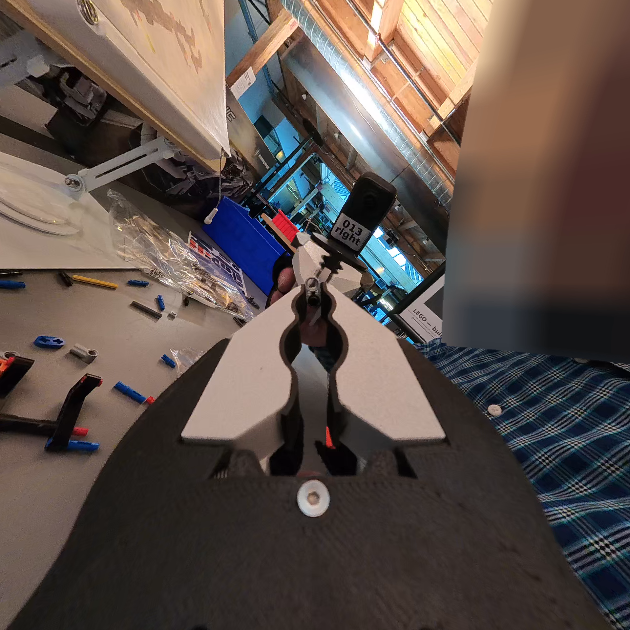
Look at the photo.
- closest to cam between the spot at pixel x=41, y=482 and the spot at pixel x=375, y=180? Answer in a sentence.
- That would be the spot at pixel x=41, y=482.
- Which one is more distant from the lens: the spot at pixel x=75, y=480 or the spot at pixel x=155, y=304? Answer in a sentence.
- The more distant is the spot at pixel x=155, y=304.
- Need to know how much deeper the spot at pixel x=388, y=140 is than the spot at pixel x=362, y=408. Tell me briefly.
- 155.6 inches.
